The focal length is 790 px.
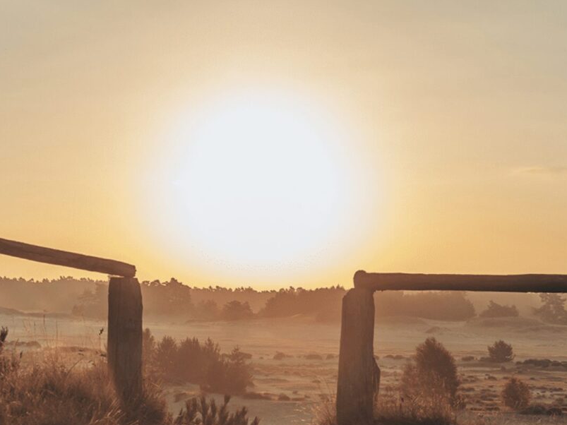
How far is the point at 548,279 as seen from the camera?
7929mm

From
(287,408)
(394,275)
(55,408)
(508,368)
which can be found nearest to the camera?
(55,408)

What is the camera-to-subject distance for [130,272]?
8421 mm

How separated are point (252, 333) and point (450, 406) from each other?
189 feet

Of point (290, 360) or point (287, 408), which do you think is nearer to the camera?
point (287, 408)

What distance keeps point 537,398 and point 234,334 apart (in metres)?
40.0

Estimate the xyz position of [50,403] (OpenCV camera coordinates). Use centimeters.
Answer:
(-200, 164, 670)

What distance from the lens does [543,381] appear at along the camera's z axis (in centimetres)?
3415

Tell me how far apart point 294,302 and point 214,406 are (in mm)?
66614

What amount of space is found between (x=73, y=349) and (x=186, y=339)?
872 inches

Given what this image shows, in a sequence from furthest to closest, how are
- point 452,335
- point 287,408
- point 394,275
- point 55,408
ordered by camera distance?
point 452,335 → point 287,408 → point 394,275 → point 55,408

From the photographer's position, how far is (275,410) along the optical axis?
76.5 ft

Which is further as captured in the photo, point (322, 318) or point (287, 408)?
point (322, 318)

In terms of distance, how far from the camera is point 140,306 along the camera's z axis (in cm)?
853

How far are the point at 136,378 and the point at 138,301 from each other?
0.82 meters

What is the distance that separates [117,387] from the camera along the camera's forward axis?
8.19 metres

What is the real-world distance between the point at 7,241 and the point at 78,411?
5.62 feet

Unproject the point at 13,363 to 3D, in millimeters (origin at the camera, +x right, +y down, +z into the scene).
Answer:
(-2626, 1472, 7613)

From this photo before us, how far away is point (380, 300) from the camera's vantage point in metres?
75.0

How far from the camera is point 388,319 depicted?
238ft

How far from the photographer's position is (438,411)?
892 centimetres

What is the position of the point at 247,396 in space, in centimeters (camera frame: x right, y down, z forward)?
(-121, 622, 2648)
